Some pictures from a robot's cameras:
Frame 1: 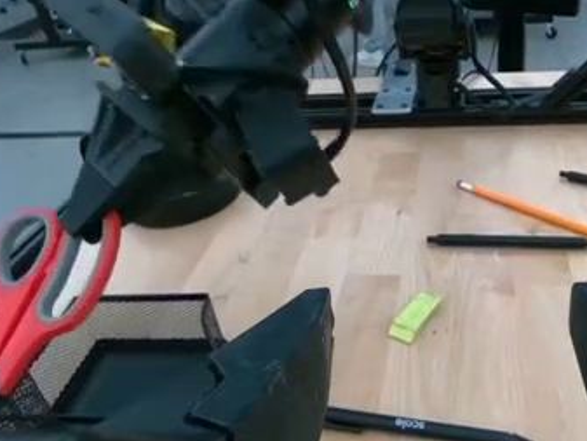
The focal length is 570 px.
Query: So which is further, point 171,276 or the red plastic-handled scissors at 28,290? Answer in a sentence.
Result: Point 171,276 is the farther one.
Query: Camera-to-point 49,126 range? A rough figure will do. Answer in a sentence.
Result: Point 49,126 sits about 330 cm away.
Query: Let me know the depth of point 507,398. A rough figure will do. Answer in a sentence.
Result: It's 35 cm away.
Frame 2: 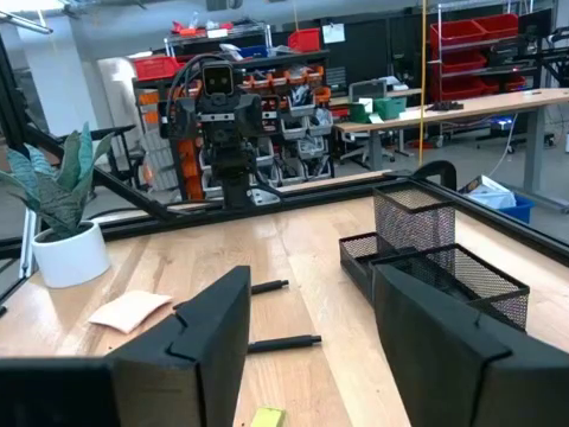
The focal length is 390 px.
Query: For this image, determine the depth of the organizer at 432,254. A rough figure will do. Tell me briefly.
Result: Looks like 42 cm.
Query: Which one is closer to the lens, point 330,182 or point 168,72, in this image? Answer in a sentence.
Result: Point 330,182 is nearer.
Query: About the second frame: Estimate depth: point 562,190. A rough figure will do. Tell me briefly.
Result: Maybe 299 cm.
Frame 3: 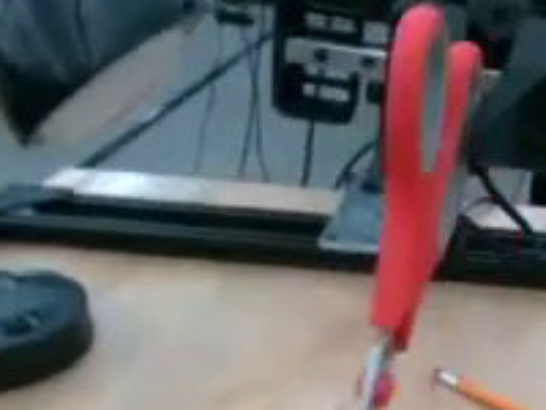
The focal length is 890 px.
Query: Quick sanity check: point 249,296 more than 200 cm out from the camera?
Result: no
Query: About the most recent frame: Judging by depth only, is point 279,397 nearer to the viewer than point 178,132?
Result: yes
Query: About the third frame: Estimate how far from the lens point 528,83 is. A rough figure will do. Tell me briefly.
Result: 31 cm from the camera.
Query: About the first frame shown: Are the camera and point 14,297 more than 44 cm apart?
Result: no
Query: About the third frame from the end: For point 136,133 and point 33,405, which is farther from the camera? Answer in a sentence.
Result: Point 33,405 is deeper.
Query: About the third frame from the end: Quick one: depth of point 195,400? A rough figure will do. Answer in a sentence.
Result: The depth is 7 cm.
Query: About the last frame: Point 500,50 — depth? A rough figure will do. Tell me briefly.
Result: 35 cm or so.
